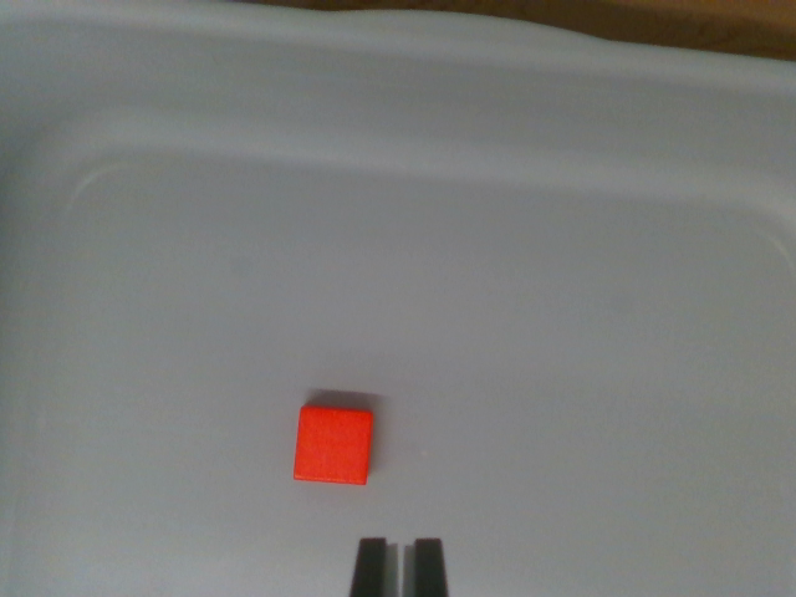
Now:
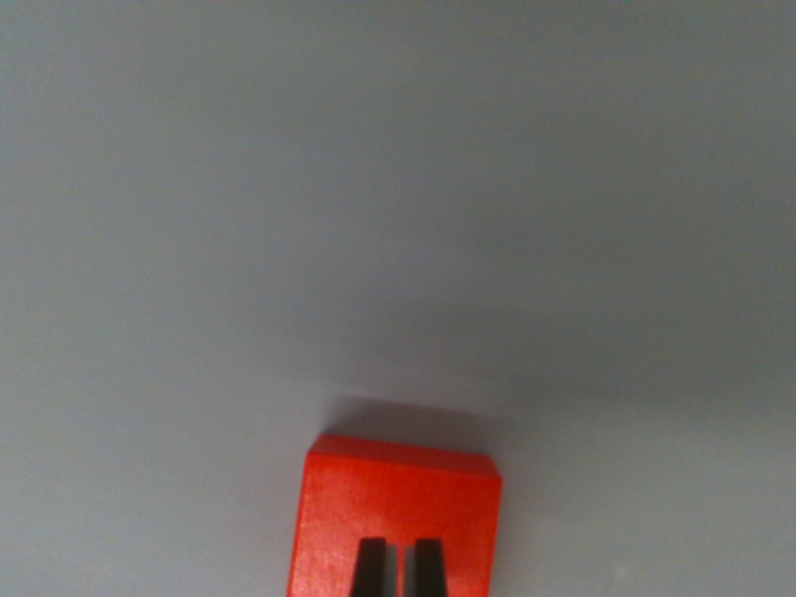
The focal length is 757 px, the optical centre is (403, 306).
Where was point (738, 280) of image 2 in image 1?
[463, 338]
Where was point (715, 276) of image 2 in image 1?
[454, 337]
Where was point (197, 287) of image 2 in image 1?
[255, 352]
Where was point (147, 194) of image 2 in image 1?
[234, 317]
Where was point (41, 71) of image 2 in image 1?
[192, 272]
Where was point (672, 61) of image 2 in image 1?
[432, 258]
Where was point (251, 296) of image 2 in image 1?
[276, 354]
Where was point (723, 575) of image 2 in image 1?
[465, 453]
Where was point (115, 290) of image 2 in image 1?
[223, 355]
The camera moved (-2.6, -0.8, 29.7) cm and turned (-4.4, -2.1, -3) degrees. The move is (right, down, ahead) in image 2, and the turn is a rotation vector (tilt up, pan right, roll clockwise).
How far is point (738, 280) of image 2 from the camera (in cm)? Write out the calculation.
Match in image 1: (463, 338)
Lens distortion: small
Without the rotation = (463, 338) rotated by (4.4, 2.1, 3) degrees = (491, 284)
Shift in x = 491 - 738 = -247 px
Pixels from centre = 491 - 403 = 88 px
Depth = (focal length * move right - pixels from centre * move ahead) / shift = (757 * (-2.6) - 88 * 29.7) / (-247) = (-1968.2 - 2613.6) / (-247) = -4581.8 / (-247) = 18.5 cm
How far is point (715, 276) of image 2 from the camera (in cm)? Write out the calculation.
Match in image 1: (454, 337)
Lens distortion: small
Without the rotation = (454, 337) rotated by (4.4, 2.1, 3) degrees = (482, 282)
Shift in x = 482 - 715 = -233 px
Pixels from centre = 482 - 403 = 79 px
Depth = (focal length * move right - pixels from centre * move ahead) / shift = (757 * (-2.6) - 79 * 29.7) / (-233) = (-1968.2 - 2346.3) / (-233) = -4314.5 / (-233) = 18.5 cm
